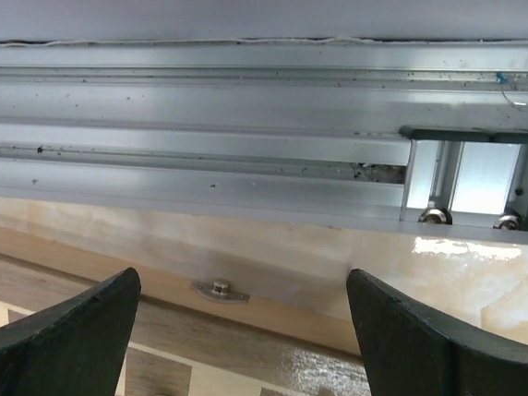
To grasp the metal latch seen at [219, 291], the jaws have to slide left.
